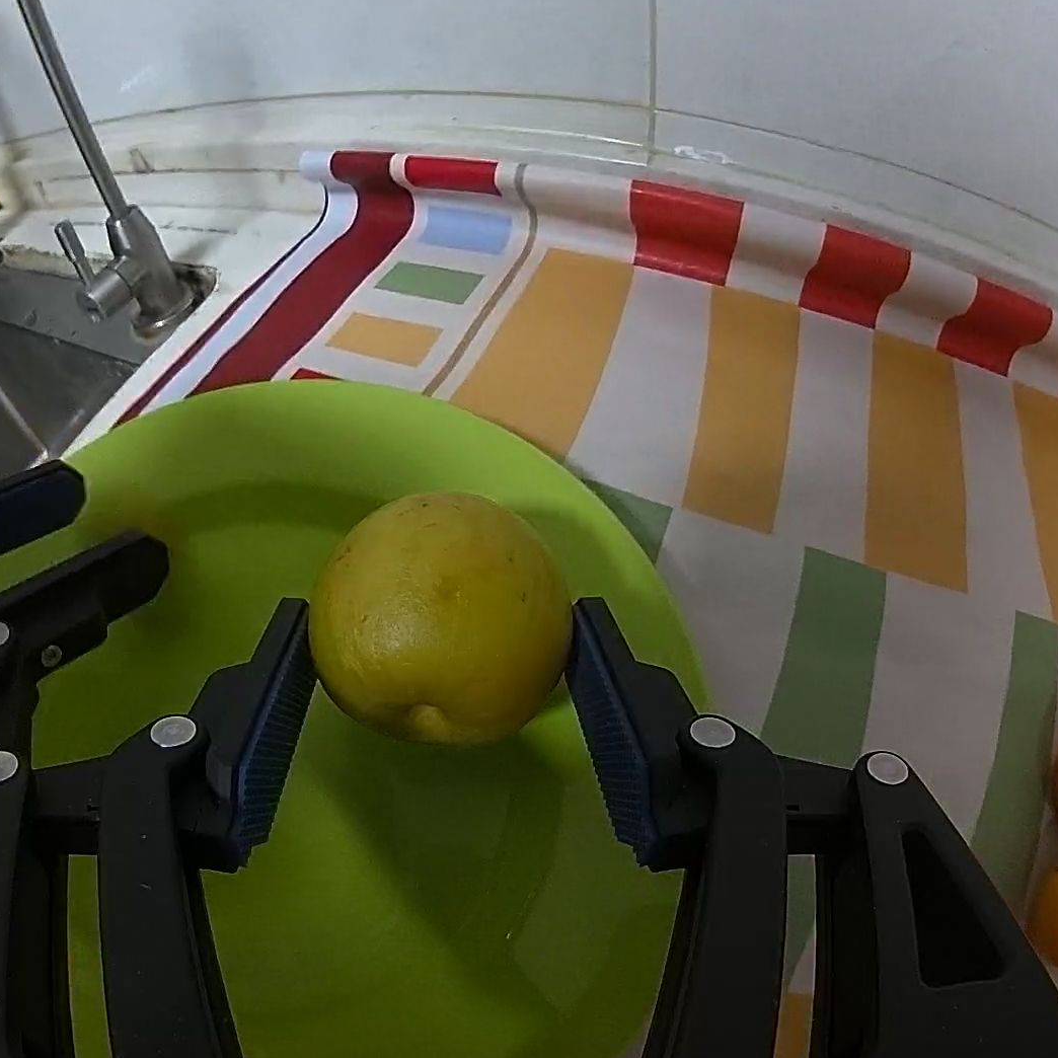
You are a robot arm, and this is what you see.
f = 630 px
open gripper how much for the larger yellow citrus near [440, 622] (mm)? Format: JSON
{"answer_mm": 45}

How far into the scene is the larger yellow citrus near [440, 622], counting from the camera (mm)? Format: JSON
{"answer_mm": 95}

